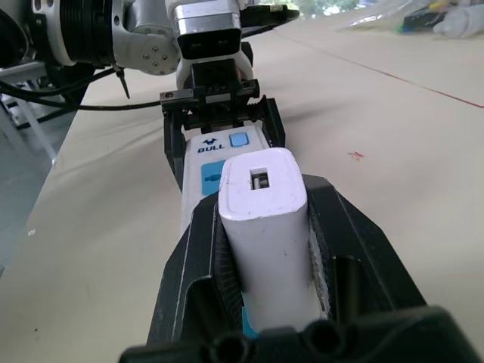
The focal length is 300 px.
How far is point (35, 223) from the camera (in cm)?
23.3
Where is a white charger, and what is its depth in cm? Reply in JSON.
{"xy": [268, 227], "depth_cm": 7.0}
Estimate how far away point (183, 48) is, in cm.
20.0
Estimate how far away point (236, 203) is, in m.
0.074
